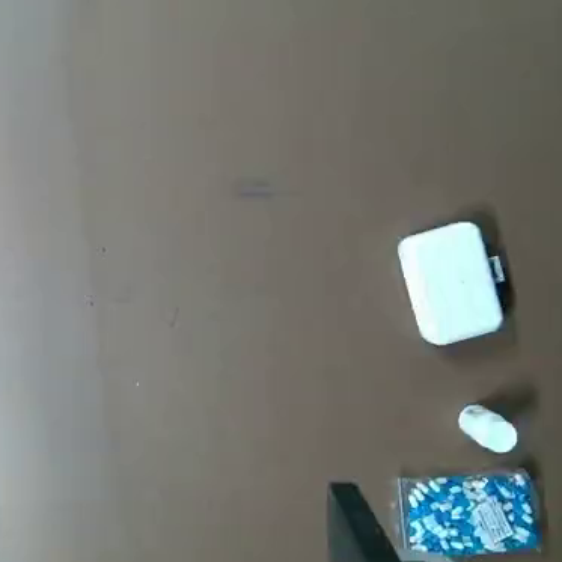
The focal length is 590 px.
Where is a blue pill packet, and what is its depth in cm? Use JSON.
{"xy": [461, 516], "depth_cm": 57.6}
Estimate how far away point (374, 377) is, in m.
0.59
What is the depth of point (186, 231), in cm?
58.9
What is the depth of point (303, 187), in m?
0.58
